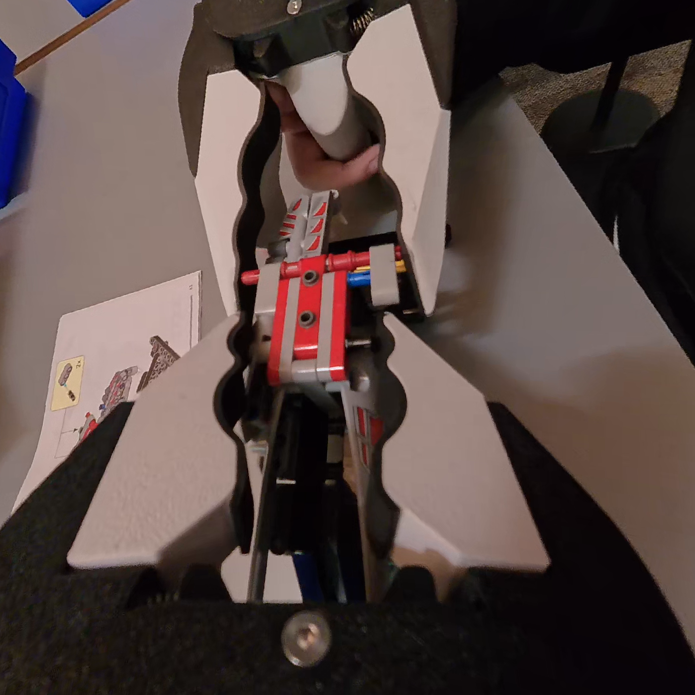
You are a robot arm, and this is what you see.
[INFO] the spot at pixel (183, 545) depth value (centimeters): 6
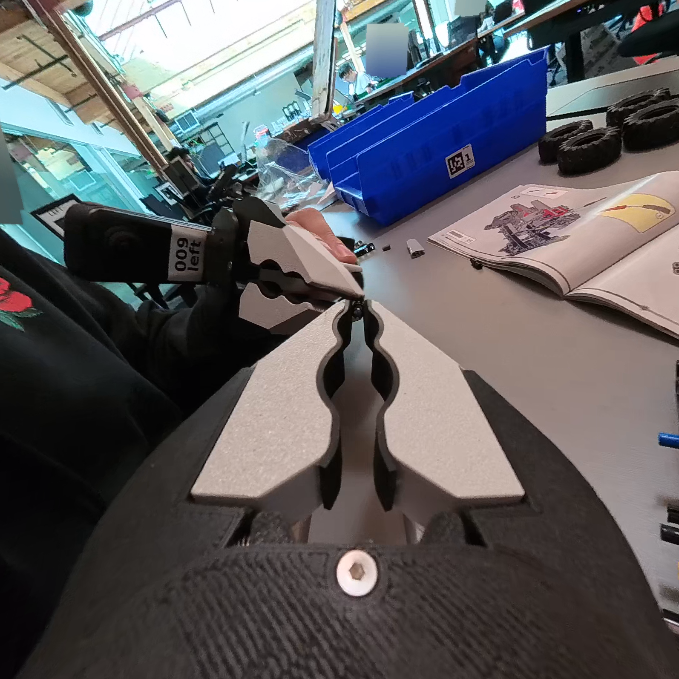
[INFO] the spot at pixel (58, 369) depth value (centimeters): 24
